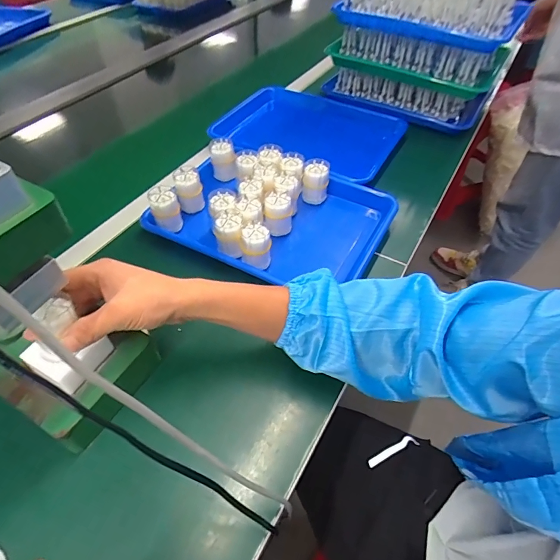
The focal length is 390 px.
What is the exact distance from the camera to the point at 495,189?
159.8 centimetres

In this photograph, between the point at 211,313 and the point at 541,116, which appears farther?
the point at 541,116

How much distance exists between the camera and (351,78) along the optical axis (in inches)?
33.80

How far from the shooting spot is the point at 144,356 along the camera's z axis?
1.346ft

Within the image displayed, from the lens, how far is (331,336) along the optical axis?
37.7 centimetres

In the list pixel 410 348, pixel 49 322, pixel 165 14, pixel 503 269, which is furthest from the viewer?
pixel 165 14

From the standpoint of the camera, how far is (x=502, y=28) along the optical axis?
732mm

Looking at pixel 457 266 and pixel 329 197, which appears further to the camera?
pixel 457 266

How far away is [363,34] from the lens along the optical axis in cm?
80.4

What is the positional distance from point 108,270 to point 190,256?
0.23m

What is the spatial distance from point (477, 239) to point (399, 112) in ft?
3.82

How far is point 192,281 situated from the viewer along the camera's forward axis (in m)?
0.38

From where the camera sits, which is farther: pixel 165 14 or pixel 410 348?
pixel 165 14

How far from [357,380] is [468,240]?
5.333 feet

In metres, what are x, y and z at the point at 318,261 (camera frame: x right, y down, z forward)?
(0.063, -0.031, 0.640)

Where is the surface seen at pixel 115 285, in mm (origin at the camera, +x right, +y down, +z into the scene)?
(-153, 5, 355)

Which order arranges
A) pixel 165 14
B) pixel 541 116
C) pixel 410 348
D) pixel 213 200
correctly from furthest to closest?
1. pixel 165 14
2. pixel 541 116
3. pixel 213 200
4. pixel 410 348

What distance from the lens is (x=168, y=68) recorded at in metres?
2.20

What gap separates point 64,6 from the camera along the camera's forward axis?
1.67 metres

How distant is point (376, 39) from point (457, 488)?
0.81 m

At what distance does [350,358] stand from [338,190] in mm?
343

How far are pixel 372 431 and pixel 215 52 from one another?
2519mm

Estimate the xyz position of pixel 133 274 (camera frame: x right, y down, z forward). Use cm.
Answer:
(-14.2, -0.5, 36.8)
